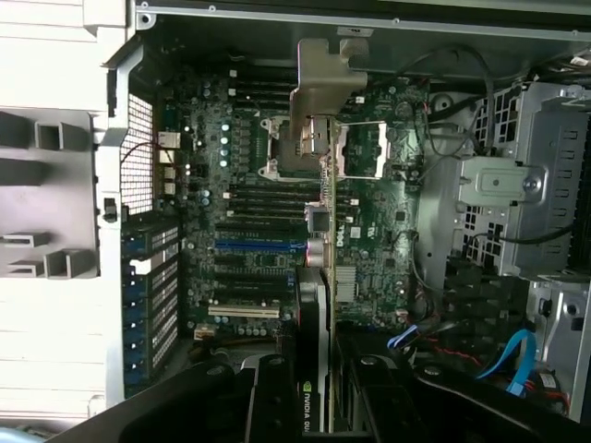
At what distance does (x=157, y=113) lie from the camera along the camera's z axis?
0.40 m

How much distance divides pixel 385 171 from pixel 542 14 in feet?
0.66

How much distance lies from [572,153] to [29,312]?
65.7 cm

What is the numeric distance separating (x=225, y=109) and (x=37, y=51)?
0.24 m

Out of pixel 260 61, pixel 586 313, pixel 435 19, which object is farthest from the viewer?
pixel 260 61

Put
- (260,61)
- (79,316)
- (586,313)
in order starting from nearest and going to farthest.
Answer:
(586,313) → (260,61) → (79,316)

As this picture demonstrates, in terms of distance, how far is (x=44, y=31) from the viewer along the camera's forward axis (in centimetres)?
42.4

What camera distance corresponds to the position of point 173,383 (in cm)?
9.1

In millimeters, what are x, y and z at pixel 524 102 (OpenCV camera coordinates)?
(225, -120, 352)

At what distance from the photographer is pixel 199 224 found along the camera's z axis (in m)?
0.44

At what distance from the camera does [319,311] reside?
13.9 centimetres

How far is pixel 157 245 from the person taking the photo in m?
0.36

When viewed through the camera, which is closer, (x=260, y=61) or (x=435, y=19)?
(x=435, y=19)

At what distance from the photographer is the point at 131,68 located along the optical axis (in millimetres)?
287

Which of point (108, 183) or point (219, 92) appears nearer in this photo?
point (108, 183)

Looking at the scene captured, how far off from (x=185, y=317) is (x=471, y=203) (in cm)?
35.4

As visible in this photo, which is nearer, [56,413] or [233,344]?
[233,344]

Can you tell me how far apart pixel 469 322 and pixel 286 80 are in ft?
1.10

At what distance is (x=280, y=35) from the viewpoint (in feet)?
1.04

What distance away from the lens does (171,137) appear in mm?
396

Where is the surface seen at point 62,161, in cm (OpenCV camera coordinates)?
(-28.4, -7.9, 44.1)

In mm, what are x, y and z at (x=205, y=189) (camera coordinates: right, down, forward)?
(-106, -43, 433)

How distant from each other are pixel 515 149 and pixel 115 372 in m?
0.42
